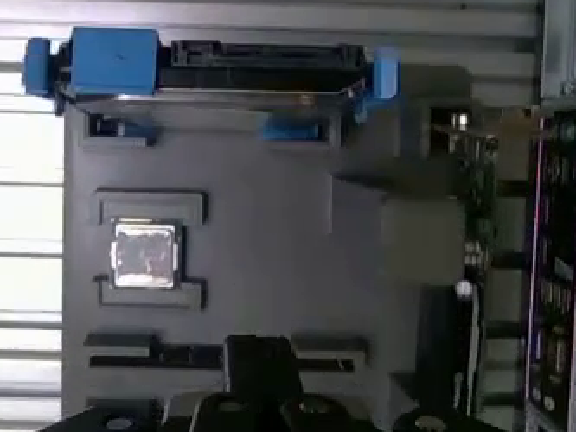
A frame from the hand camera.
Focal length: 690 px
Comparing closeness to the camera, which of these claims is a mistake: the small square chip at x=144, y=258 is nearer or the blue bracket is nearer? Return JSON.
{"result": "the small square chip is nearer"}

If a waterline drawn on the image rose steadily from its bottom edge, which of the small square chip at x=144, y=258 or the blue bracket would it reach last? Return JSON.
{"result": "the blue bracket"}

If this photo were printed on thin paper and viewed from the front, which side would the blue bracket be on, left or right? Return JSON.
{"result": "left"}

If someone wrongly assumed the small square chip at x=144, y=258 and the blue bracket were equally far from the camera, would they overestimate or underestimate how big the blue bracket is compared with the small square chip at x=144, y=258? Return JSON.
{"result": "overestimate"}

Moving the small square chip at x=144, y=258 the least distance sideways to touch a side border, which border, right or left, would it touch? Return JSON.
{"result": "left"}

